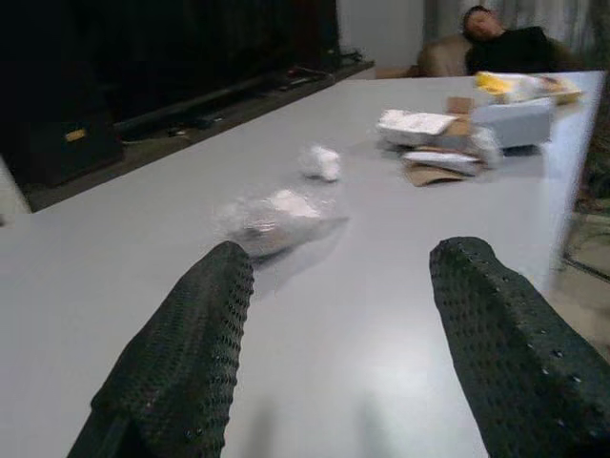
nearer the camera, pixel (279, 259) or pixel (402, 149): pixel (279, 259)
camera range to the small white paper wad at (321, 162) (centimetres): 55
point-to-point distance the small white paper wad at (321, 162)–pixel (567, 213) (centimetres): 30
deeper of pixel (567, 213) and pixel (141, 359): pixel (567, 213)
sensor-to-pixel (414, 375) distance (centimetres): 26
depth gap pixel (457, 182) vs pixel (302, 237) (centimetres): 9
true distance pixel (414, 375) to pixel (141, 359) (centimetres): 23
